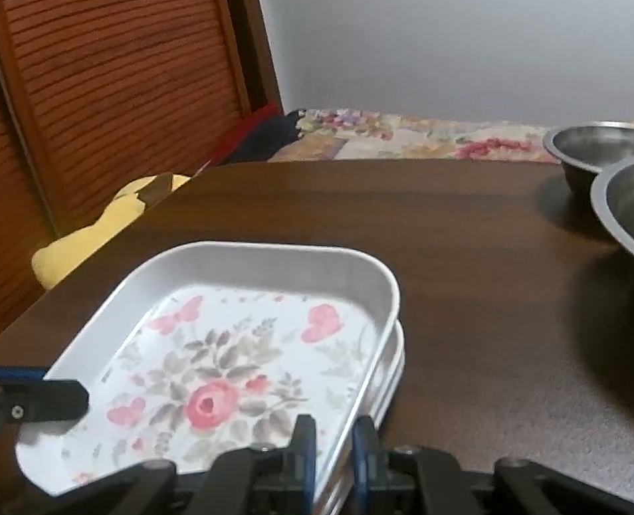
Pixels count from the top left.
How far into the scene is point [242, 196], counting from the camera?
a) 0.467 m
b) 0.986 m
a
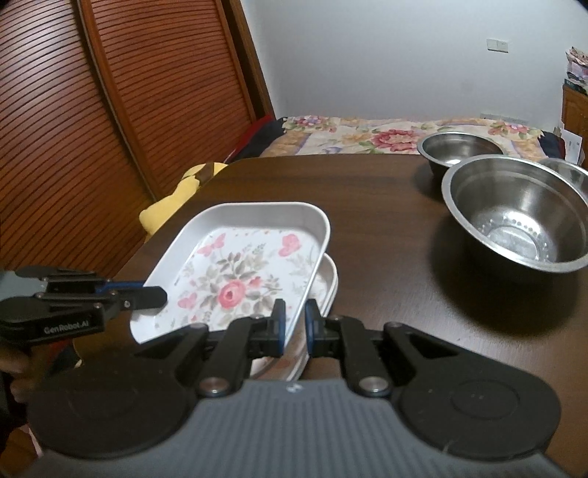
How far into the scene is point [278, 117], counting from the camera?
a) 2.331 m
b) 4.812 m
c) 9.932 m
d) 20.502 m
a
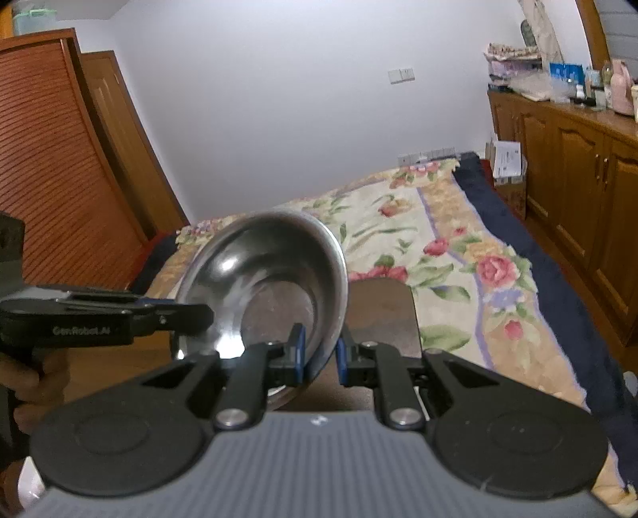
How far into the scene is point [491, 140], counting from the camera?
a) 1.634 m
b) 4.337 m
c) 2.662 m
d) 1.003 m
a
